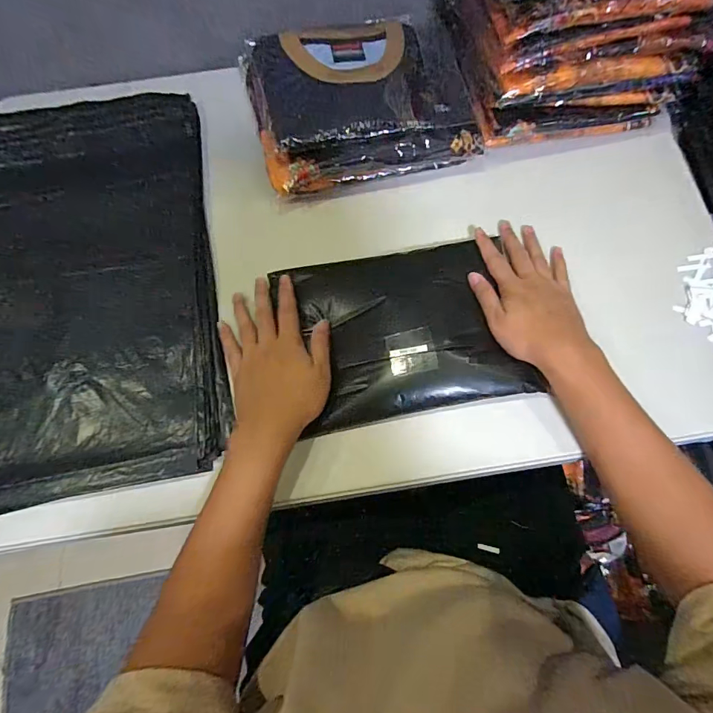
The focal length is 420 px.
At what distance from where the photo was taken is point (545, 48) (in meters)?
0.401

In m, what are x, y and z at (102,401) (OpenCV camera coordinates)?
(-0.266, 0.045, 0.468)

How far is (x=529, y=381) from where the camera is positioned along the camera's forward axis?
0.413 m

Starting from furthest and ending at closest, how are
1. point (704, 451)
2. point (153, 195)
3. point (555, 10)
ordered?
point (704, 451), point (153, 195), point (555, 10)

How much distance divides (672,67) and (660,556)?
51.4cm

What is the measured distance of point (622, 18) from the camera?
37.6 cm

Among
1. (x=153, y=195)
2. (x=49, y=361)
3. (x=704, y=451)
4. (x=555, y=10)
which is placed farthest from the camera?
(x=704, y=451)

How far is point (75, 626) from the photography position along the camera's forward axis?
1102 millimetres

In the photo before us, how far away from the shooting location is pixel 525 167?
0.508 meters

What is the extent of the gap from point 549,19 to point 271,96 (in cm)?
30.5

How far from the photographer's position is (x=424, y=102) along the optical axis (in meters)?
0.483

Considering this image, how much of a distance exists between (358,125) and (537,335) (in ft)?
1.023

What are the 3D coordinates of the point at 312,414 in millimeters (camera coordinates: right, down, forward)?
(-41, 55, 416)

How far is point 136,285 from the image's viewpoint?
1.625 feet

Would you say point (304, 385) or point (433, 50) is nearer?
point (304, 385)

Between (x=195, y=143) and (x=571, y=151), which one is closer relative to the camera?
(x=571, y=151)

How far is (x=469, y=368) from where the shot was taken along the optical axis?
16.77 inches

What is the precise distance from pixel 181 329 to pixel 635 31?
0.578 meters

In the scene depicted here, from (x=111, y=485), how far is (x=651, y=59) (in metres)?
0.730

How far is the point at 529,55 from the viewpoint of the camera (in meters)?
0.406

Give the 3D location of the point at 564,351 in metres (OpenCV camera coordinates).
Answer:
(0.202, -0.006, 0.389)

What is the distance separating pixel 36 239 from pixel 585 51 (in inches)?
25.72

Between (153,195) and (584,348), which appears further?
(153,195)
